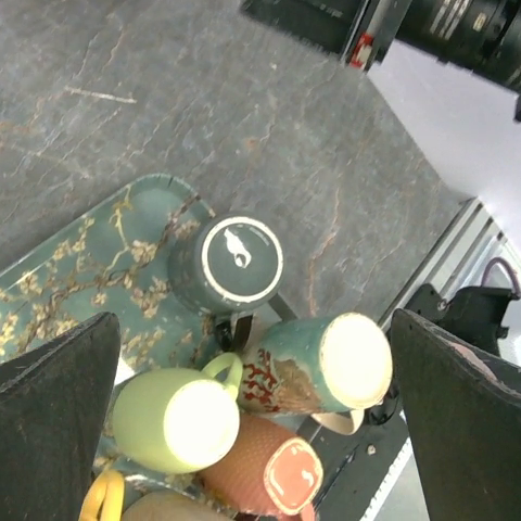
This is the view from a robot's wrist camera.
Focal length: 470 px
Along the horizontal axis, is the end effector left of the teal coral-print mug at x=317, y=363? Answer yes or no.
yes
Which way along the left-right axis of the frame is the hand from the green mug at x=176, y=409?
right
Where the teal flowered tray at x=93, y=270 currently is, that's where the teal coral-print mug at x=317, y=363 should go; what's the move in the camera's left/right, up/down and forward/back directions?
left: 19.1 cm, up: 6.7 cm, forward: 6.8 cm
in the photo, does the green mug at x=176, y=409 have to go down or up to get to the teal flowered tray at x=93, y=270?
up
